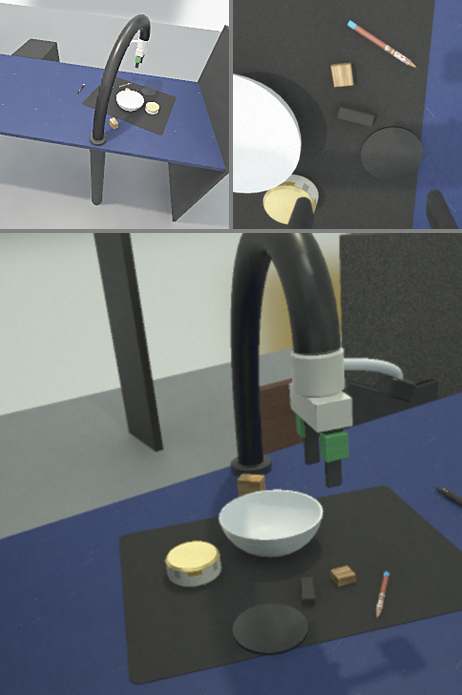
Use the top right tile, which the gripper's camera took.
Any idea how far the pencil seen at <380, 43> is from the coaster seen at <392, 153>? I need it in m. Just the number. 0.170
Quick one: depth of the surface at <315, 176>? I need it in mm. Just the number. 361
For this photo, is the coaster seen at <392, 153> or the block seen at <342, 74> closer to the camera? block
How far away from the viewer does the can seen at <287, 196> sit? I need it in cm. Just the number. 33.7
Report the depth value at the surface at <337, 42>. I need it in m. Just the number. 0.272
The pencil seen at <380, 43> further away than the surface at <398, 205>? no
